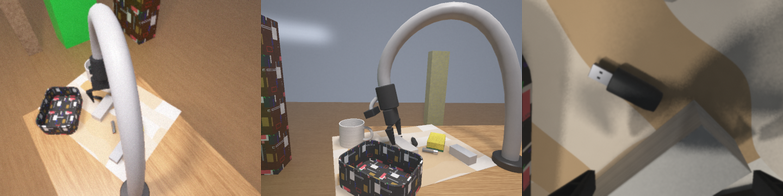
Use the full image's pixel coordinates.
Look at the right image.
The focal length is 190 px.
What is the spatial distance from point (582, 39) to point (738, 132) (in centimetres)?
11.4

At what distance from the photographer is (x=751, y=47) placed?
10.5 cm

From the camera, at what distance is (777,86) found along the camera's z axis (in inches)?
4.45

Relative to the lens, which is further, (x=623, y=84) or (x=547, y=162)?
(x=547, y=162)

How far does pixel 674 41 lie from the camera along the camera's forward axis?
0.106m

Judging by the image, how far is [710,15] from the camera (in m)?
0.099

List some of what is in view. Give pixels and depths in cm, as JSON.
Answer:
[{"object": "block", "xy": [678, 160], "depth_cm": 10.3}, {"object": "plug", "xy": [627, 86], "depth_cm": 10.6}]

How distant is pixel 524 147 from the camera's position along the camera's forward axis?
0.443 ft

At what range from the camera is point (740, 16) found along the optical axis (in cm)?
9.9

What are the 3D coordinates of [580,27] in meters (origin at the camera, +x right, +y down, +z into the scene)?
(-0.040, -0.039, 0.106)

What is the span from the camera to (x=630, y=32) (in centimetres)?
10.6

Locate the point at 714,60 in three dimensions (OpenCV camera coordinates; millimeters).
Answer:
(36, -21, 109)

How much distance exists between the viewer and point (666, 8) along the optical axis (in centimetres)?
9.9

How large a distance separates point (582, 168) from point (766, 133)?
0.137 meters

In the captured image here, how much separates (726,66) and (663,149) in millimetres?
60
